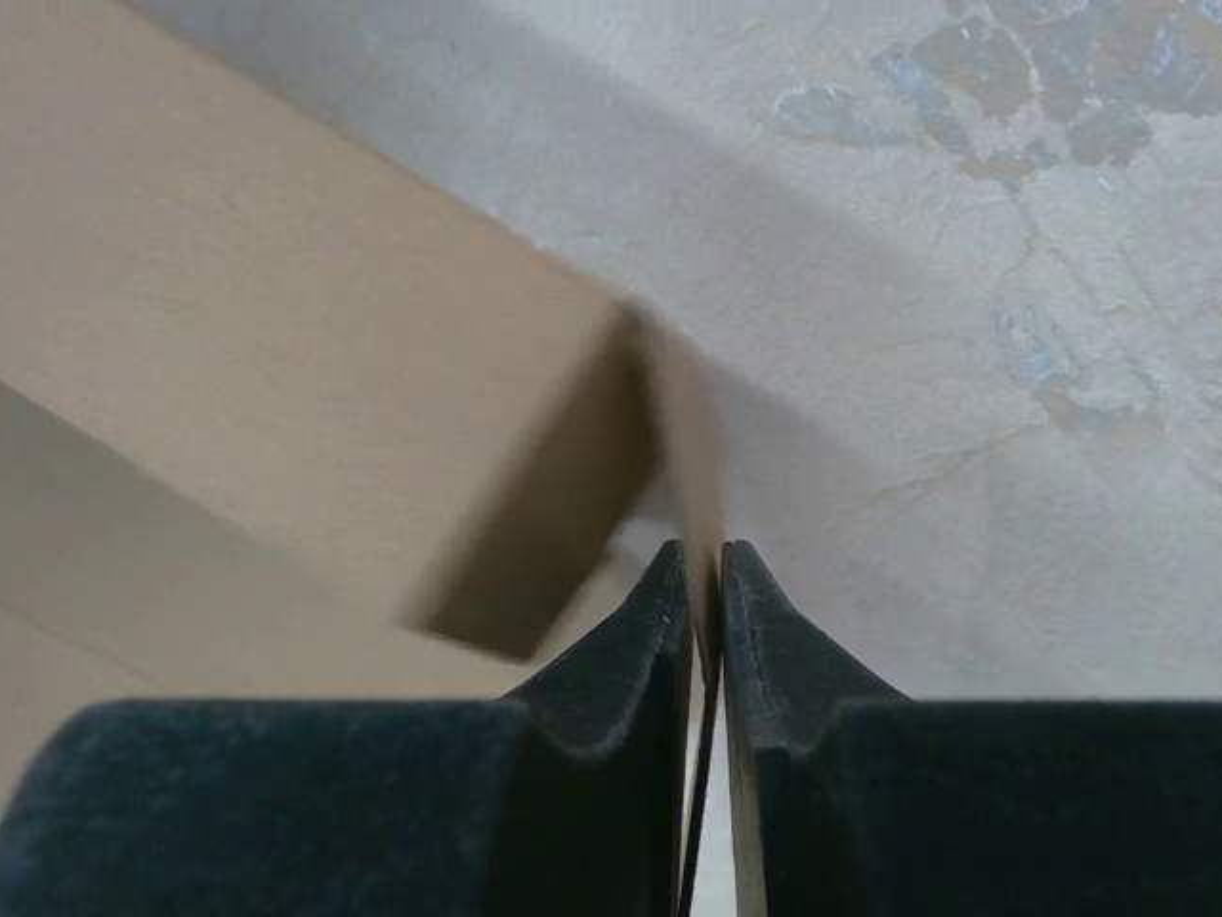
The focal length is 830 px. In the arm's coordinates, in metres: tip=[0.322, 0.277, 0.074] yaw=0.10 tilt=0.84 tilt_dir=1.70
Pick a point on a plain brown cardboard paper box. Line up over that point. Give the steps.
Plain brown cardboard paper box: at (268, 402)
Where the gripper would land: (716, 518)
Gap right in the image ≈ -0.052 m
Gap up in the image ≈ 0.026 m
Image right, in the arm's axes = (cos(yaw), sin(yaw)) = (cos(0.10), sin(0.10)) = (0.995, 0.100)
Image up, in the arm's axes = (-sin(yaw), cos(yaw)) = (-0.100, 0.995)
Move = gap right · image right + gap up · image up = -0.052 · (0.995, 0.100) + 0.026 · (-0.100, 0.995) = (-0.054, 0.021) m
Target = tip + move = (0.322, 0.277) + (-0.054, 0.021) = (0.268, 0.298) m
Distance to move = √((-0.054)² + 0.021²) = 0.058 m
Already lined up (within 0.02 m)? 0.058 ≥ 0.02, so no
